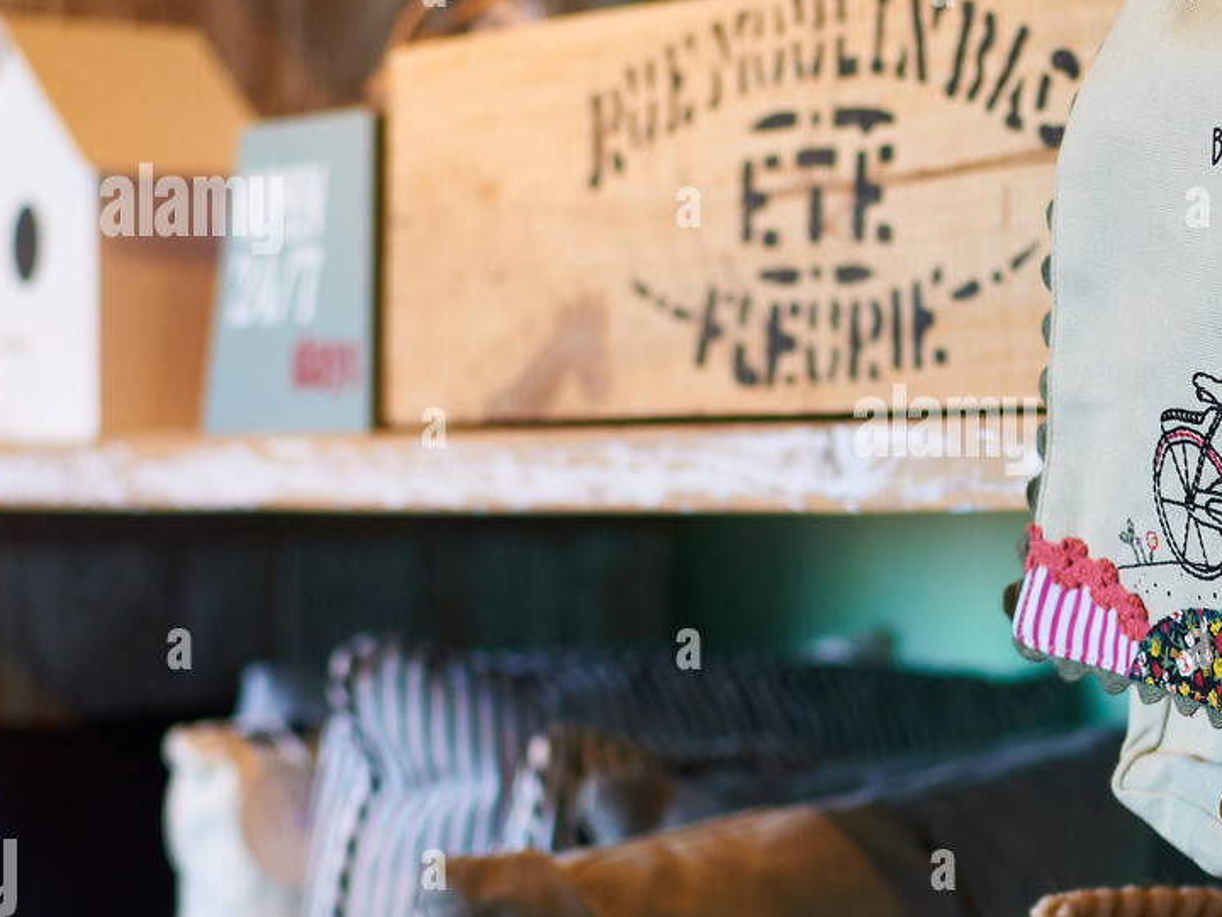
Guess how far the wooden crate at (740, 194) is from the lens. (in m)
I'd say 1.238 m.
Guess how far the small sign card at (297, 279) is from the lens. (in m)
I'd say 1.452 m.
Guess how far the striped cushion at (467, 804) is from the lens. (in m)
I'd say 1.514 m.
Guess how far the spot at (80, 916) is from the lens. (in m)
I'd say 1.826 m.
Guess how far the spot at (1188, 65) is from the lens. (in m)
I'd say 0.925 m.
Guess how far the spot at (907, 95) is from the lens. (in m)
I'd say 1.179 m.
